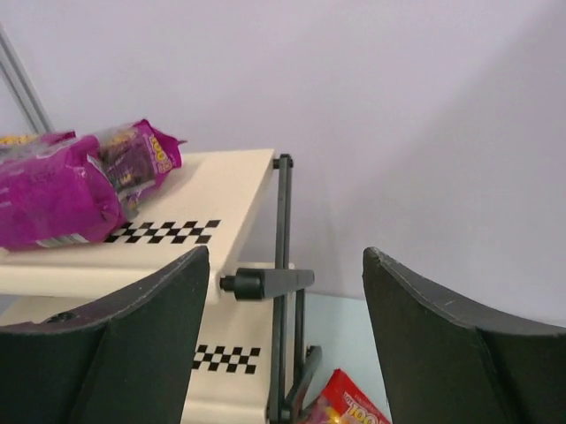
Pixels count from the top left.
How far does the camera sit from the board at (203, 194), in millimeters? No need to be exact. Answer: 380
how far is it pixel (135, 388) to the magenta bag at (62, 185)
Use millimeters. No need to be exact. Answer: 245
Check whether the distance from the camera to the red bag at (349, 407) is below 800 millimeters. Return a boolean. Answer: true
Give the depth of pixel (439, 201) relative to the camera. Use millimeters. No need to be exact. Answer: 592
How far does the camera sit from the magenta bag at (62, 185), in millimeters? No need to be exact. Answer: 269
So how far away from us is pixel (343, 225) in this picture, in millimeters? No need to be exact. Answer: 676
